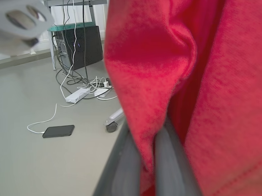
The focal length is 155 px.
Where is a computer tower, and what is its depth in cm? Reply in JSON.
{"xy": [81, 47], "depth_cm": 184.1}
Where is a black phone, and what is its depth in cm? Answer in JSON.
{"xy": [57, 130], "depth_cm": 91.0}
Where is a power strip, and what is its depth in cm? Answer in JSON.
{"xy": [78, 95], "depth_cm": 124.1}
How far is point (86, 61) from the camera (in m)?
2.00
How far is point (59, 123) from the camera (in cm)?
98.1
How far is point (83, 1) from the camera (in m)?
1.04
